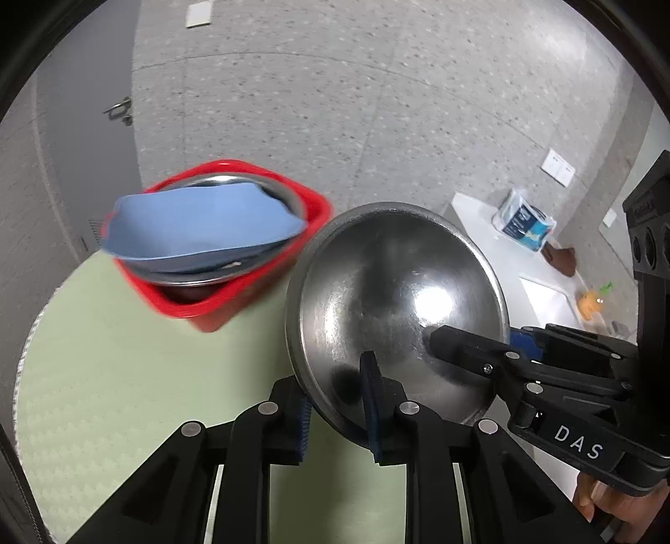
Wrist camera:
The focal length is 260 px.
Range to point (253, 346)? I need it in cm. Approx. 27.8 cm.
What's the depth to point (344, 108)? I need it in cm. Approx. 68.8 cm.
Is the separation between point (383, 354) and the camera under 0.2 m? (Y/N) Y.
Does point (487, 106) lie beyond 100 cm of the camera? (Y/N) N.
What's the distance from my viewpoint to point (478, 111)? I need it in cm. Approx. 63.4 cm.
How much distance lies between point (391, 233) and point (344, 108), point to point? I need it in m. Approx. 0.746 m.
